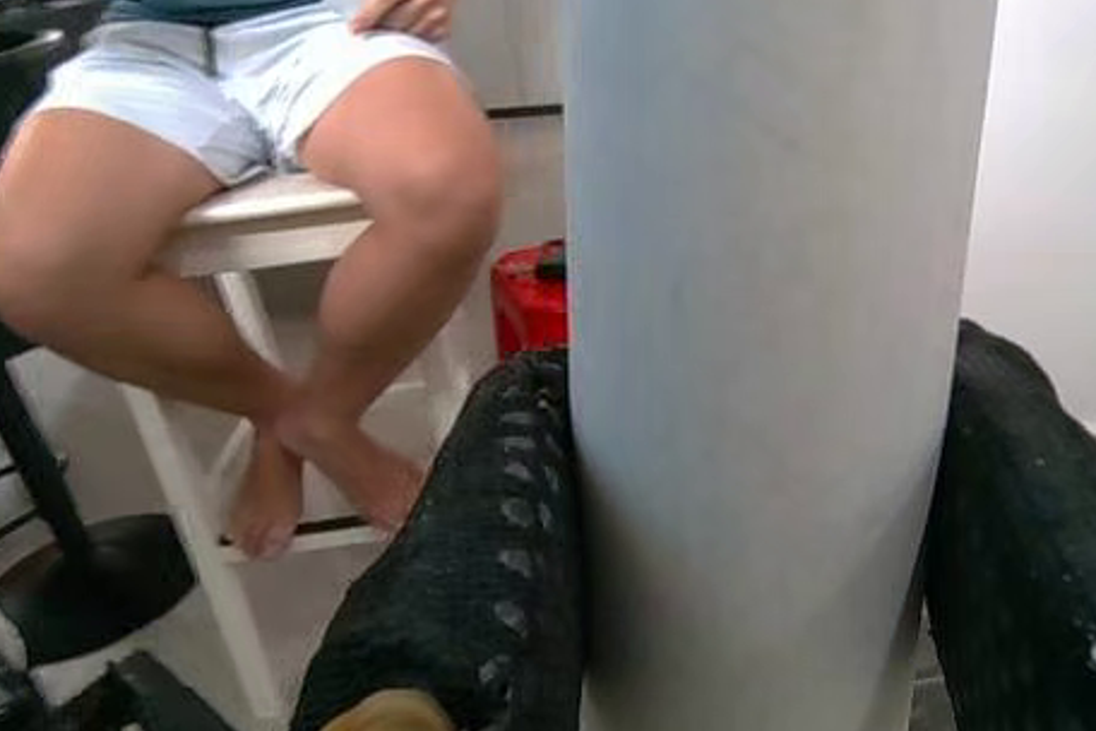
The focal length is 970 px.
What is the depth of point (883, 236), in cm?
6.6
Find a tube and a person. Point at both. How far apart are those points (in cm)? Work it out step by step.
Tube: at (775, 292), depth ≈ 6.6 cm
Person: at (251, 32), depth ≈ 95.8 cm
Gap across the image ≈ 53.3 cm
Depth gap = 95.8 - 6.6 = 89.2 cm
Distance = √(gap across the image² + depth gap²) = √(53.3² + 89.2²) = 103.9 cm
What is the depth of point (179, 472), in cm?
105.9
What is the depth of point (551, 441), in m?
0.080
